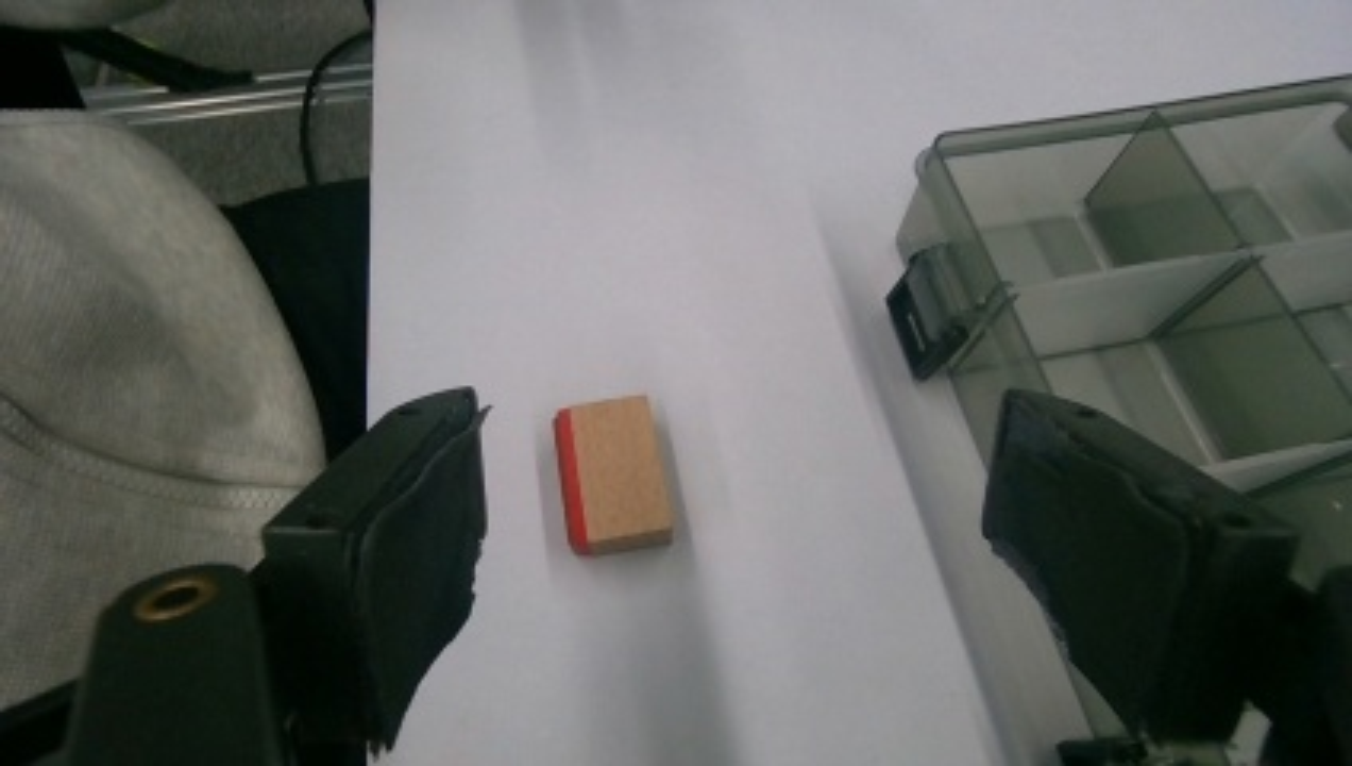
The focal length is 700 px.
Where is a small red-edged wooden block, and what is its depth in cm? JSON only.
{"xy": [613, 477], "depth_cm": 16.5}
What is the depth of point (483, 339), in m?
0.20
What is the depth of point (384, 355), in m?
0.20
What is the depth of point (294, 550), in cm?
6.2
